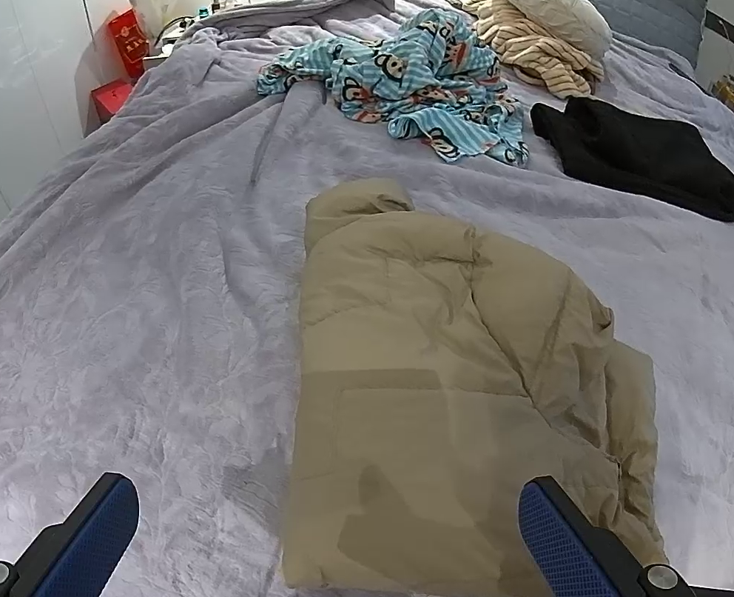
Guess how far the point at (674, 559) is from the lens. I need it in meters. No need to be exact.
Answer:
approx. 0.30 m
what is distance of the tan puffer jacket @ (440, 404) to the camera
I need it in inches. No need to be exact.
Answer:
approx. 11 in
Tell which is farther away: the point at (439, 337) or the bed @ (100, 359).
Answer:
the bed @ (100, 359)
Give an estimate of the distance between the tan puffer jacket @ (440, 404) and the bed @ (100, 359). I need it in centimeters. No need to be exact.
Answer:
approx. 34 cm
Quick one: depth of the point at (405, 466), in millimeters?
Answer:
approx. 255 mm
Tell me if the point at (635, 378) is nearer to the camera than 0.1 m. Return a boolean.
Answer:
false
